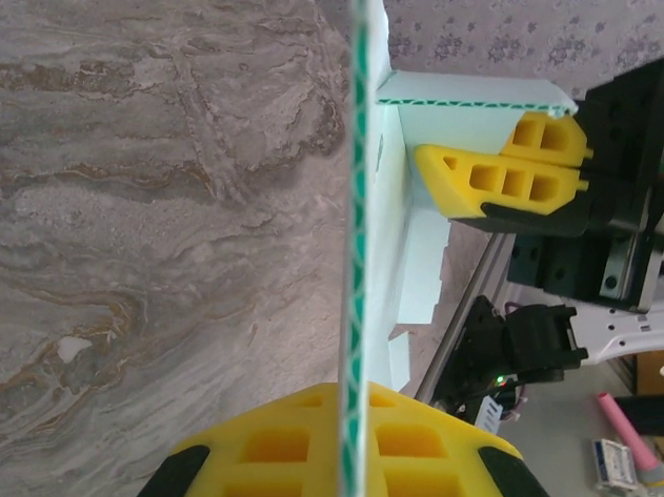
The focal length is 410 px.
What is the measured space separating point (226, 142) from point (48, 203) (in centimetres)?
18.8

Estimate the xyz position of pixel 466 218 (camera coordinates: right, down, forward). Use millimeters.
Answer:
(58, -13, 177)

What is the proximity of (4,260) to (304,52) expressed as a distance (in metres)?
0.464

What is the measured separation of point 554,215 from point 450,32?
1.954ft

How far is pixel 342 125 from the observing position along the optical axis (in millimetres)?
590

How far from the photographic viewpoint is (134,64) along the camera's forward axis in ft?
1.403

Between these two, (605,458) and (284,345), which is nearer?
(284,345)

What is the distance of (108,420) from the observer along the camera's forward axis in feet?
1.010

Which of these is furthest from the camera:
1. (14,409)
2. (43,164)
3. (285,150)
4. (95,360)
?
(285,150)

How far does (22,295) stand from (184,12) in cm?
37.4

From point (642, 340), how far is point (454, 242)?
11.38 inches

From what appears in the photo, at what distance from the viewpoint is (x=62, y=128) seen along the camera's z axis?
36.3cm

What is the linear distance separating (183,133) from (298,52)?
251 mm

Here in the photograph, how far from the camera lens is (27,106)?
352mm

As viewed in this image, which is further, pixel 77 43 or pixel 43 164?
pixel 77 43

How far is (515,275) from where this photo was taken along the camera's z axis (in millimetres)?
214

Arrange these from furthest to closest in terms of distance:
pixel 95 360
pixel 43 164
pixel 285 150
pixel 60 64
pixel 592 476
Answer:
pixel 592 476 > pixel 285 150 > pixel 60 64 > pixel 43 164 > pixel 95 360

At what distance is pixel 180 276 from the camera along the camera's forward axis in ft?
1.243

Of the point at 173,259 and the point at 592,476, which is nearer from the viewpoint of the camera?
the point at 173,259

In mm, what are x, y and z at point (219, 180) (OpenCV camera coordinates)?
(-119, -72, 439)

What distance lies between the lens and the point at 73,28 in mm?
401

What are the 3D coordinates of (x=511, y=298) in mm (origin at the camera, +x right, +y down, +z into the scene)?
(304, 85, 692)

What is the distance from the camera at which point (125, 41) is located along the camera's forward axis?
431 millimetres
